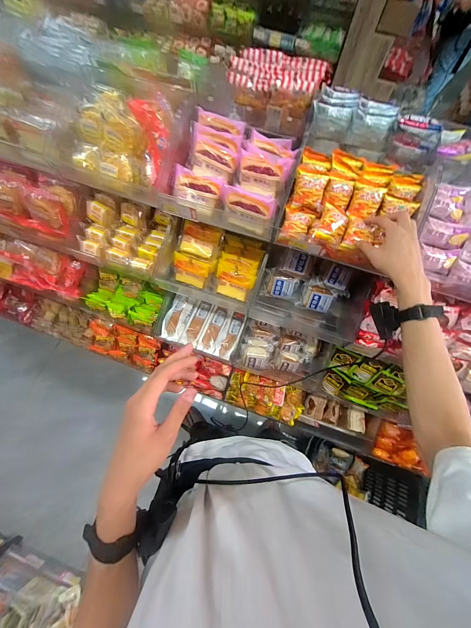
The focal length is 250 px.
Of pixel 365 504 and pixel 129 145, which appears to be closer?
pixel 365 504

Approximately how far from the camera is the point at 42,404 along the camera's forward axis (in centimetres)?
171.5

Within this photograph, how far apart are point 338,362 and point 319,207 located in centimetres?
51.7

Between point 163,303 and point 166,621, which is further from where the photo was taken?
point 163,303

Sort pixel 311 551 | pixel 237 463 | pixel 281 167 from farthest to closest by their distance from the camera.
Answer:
pixel 281 167
pixel 237 463
pixel 311 551

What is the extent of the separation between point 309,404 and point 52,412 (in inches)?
68.77

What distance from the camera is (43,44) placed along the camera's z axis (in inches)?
29.11

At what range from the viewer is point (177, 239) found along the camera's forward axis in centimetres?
81.7

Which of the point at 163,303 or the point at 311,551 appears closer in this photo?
the point at 311,551

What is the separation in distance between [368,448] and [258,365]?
0.58m

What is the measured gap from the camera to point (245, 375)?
3.432 ft

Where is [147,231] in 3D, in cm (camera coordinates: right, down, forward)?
(-29.1, -27.4, 81.8)

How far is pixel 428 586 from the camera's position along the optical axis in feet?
0.69

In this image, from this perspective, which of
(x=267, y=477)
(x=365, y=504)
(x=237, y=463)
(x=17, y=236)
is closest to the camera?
(x=365, y=504)

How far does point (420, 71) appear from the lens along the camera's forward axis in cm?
187.6

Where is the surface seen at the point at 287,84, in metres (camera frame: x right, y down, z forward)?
(0.122, -0.537, 0.579)

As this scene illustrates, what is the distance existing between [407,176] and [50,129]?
2.955 feet

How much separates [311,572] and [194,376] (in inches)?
9.71

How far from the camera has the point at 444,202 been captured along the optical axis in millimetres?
561

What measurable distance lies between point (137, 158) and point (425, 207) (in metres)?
0.72

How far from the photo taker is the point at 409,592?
0.679 feet

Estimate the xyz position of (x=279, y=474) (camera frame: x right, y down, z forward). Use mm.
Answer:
(76, 279, 429)

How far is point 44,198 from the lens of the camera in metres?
0.72
